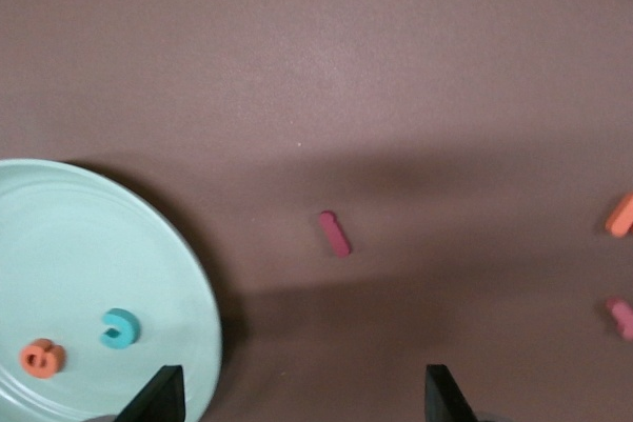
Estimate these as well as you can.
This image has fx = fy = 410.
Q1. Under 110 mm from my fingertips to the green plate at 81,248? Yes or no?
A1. no

